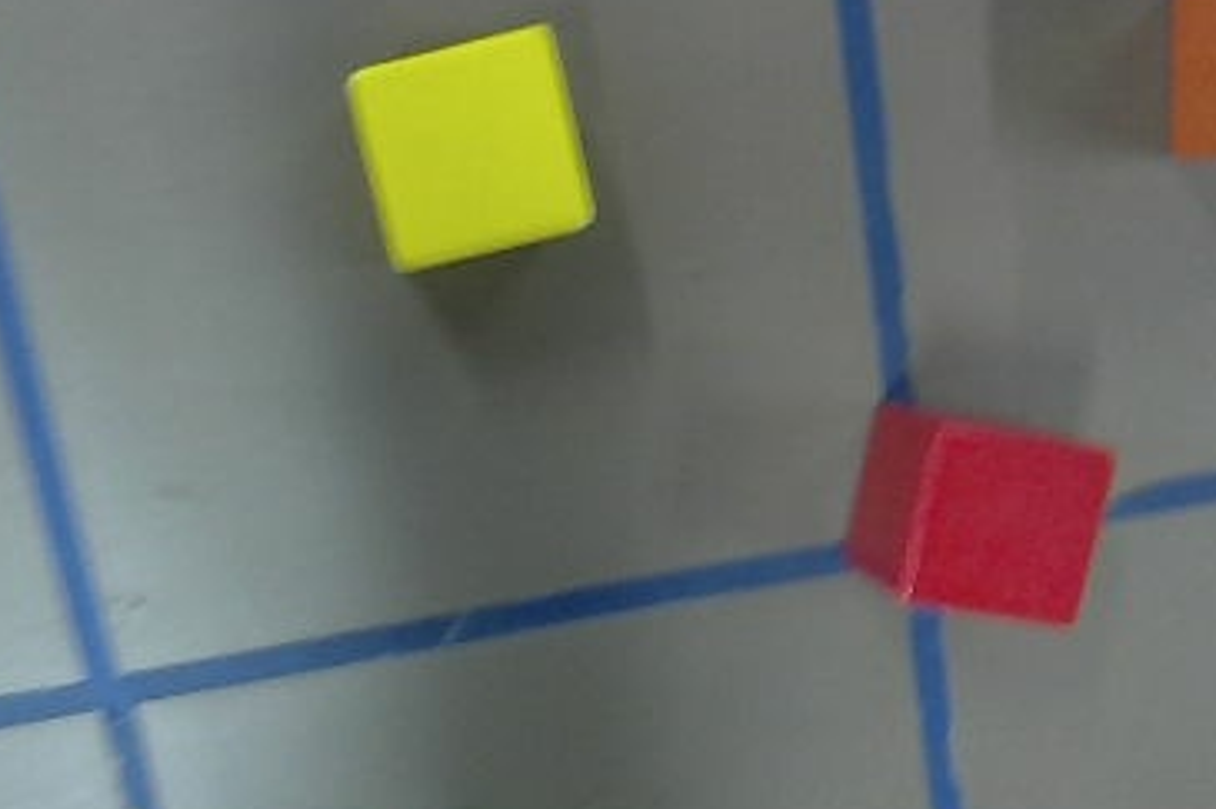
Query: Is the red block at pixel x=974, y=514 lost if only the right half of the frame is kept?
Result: no
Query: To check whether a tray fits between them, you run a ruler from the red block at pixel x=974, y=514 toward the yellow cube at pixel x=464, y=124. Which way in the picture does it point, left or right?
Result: left
